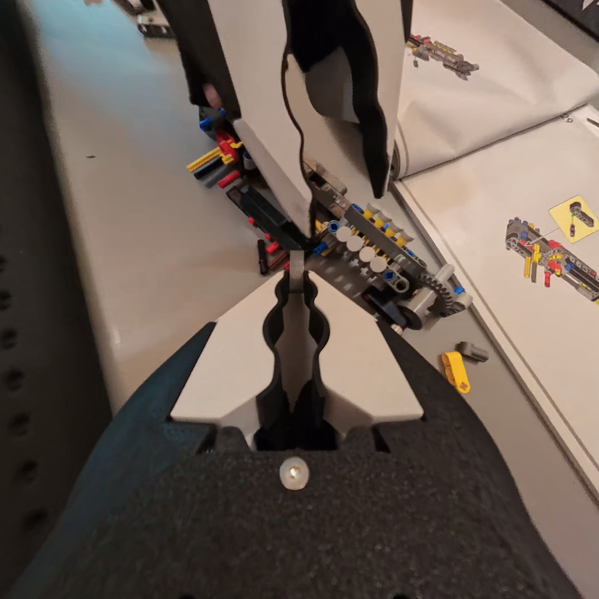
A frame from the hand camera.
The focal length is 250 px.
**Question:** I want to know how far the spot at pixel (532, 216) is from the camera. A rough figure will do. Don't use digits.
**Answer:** eighteen centimetres

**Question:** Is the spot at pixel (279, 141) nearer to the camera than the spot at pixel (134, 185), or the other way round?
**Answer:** the spot at pixel (279, 141)

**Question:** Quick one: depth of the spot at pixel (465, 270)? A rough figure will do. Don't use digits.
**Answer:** seventeen centimetres

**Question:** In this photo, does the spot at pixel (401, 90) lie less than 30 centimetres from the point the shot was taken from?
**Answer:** yes

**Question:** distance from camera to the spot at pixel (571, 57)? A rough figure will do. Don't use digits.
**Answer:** twenty-one centimetres

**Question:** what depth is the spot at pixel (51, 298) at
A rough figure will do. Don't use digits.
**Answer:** fourteen centimetres

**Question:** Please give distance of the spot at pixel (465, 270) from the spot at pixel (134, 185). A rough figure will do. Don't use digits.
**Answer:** twenty-three centimetres

